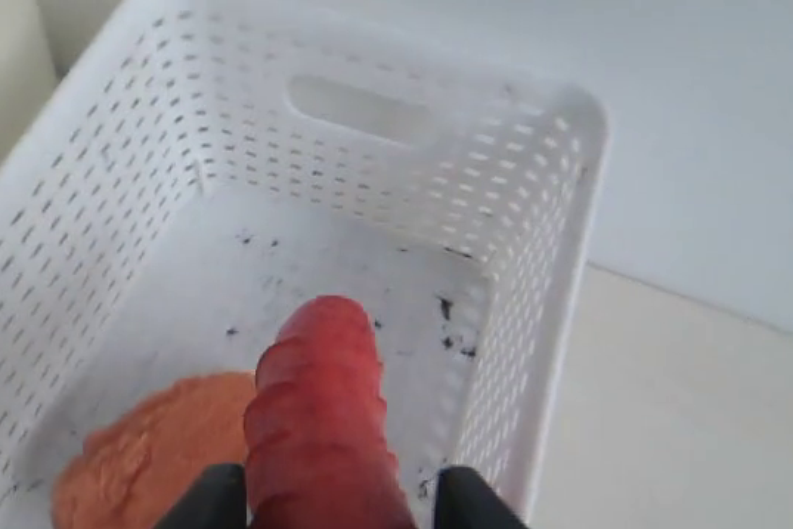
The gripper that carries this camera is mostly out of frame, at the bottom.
Approach-axis distance from fingertips to the white basket located at (548, 197), please.
Options: 11.9 cm | 8.2 cm
11.9 cm
In the end effector frame, what up/down move lines me up with the red sausage located at (321, 420)?
up: 1.8 cm
How far should the hand move laterally to line up with the white basket located at (548, 197)?
Options: right: 6.4 cm | left: 6.4 cm
right: 6.4 cm
wrist cam: the white basket located at (548, 197) above or below the jaws' center line, how far
Options: up: 3.0 cm | down: 3.0 cm
up: 3.0 cm
camera to the red sausage located at (321, 420) distance pls
Options: 11.5 cm | 3.3 cm | 6.1 cm
11.5 cm
How far sideways must you move the gripper to be aligned with the red sausage located at (321, 420)?
left: 0.4 cm
